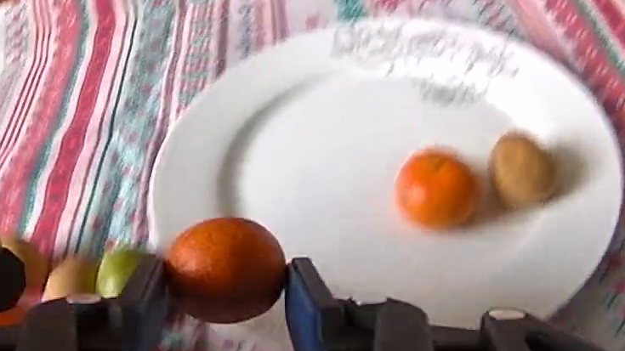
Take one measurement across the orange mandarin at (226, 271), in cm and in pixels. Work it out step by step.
Physical span: about 2.4 cm
Opposite edges: (214, 219), (239, 322)
Span in pixels = sqrt((239 - 214)^2 + (322 - 219)^2) = 106 px
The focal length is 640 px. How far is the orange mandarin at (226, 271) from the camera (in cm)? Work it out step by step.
Depth = focal length * physical span / span in pixels = 640 * 2.4 / 106 = 14.5 cm
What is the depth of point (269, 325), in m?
0.22
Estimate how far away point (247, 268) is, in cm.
13.7
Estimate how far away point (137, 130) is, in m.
0.34
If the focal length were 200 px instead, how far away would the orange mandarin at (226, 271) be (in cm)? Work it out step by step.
Depth = focal length * physical span / span in pixels = 200 * 2.4 / 106 = 4.5 cm
